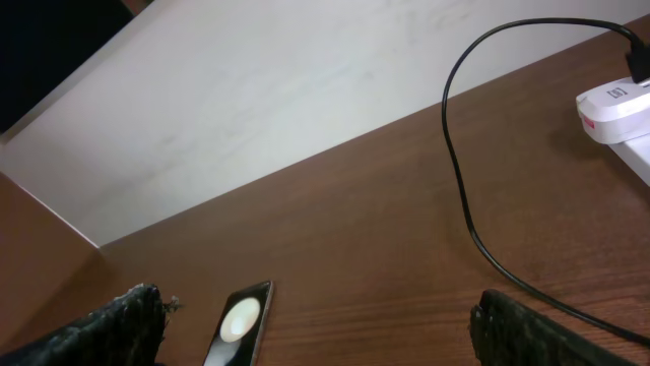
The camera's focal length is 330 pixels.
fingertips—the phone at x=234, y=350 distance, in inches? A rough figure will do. 12 inches, roughly.
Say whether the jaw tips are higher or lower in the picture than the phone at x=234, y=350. The jaw tips are higher in the picture.
